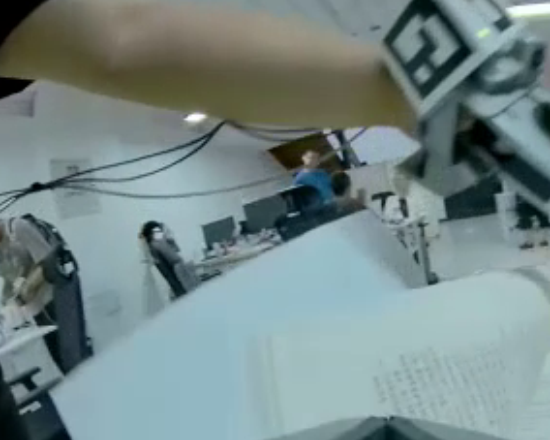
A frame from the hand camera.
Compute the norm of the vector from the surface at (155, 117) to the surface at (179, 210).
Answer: Around 1.34 m
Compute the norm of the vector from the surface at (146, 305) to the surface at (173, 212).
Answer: Around 1.26 m
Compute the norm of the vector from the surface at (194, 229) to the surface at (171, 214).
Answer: Around 0.42 m
